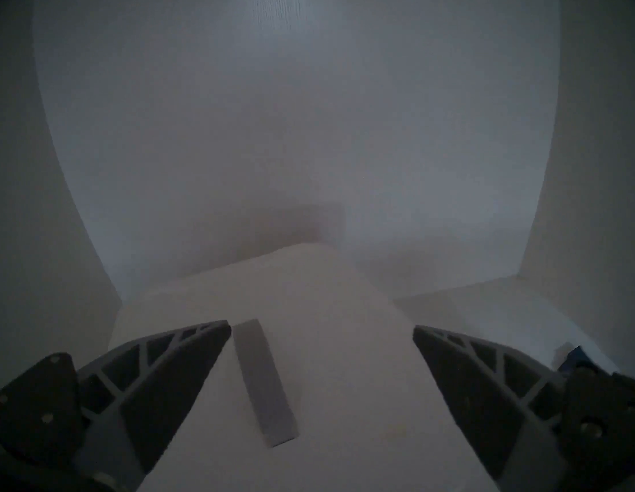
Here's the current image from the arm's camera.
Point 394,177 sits 52.4 centimetres from the camera.
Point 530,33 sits 41.9 centimetres from the camera.
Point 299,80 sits 42.3 centimetres from the camera.
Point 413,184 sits 53.7 centimetres from the camera.
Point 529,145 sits 53.1 centimetres from the camera.
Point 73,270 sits 42.9 centimetres from the camera.
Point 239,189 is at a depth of 49.0 centimetres.
